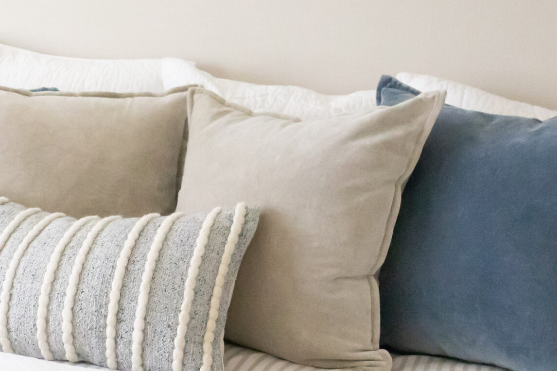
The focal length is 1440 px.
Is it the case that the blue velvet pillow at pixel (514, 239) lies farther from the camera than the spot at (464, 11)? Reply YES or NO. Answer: NO
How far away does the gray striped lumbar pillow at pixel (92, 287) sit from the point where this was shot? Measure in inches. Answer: Approximately 100.9 inches.
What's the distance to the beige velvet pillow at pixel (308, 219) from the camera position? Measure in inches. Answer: I'd say 104.8 inches.
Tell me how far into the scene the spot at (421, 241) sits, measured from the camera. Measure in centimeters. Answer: It's 272.7 centimeters away.
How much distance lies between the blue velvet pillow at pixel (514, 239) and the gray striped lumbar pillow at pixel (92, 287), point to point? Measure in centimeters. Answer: Just about 77.4 centimeters.
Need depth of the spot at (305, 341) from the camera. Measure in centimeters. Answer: It's about 268.0 centimeters away.
